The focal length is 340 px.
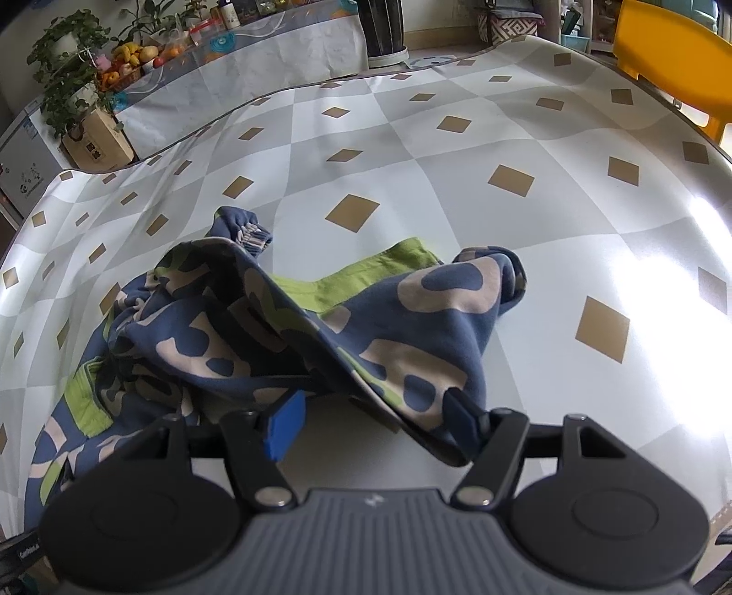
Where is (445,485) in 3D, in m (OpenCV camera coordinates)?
(0.045, 0.105, 0.191)

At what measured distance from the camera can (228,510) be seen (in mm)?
50

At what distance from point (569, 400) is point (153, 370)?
0.320 meters

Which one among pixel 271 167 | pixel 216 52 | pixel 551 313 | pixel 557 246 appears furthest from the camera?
pixel 216 52

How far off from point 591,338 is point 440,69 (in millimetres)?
770

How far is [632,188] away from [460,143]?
23.4cm

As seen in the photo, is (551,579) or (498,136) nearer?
(551,579)

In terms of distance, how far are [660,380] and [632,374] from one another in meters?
0.029

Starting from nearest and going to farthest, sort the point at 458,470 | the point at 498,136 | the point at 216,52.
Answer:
the point at 458,470 < the point at 498,136 < the point at 216,52

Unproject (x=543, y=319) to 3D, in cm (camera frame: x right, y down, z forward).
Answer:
(12.9, 0.2, 23.8)

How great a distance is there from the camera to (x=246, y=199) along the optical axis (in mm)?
450

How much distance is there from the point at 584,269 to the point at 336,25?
5.032ft

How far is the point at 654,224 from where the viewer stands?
270 mm

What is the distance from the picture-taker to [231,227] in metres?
0.320

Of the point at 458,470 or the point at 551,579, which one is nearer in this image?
the point at 551,579

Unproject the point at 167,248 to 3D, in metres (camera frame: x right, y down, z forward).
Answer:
(-0.292, -0.097, 0.413)

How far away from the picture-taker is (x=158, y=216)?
50.9 cm

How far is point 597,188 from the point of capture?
0.312 meters

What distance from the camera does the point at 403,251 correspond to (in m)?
0.281

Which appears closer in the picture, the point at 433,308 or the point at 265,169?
the point at 433,308

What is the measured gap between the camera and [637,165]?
31.6cm

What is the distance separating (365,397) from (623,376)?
18.8 centimetres

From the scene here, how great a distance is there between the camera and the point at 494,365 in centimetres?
22.6
